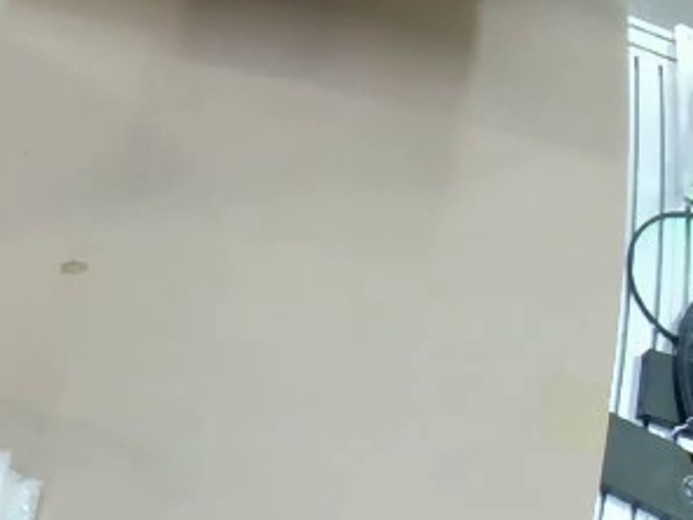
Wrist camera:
### For this image, determine the depth of pixel x=148, y=94.
Pixel x=148, y=94 sits about 591 millimeters away.

### camera to pixel x=637, y=509 distance pls
I'd say 653 millimeters.

### Which is farther from the spot the photo was taken from, pixel x=520, y=8 or pixel x=293, y=261?
Pixel x=520, y=8 lies farther out.

### Checking: how far is pixel x=181, y=97 from my camera right now?
593 millimeters, roughly.

### What is the true 3D distance from pixel x=181, y=97 to pixel x=132, y=261?
~135 millimeters

### How far back from the lens is pixel x=132, y=261?
The depth is 530 millimeters.

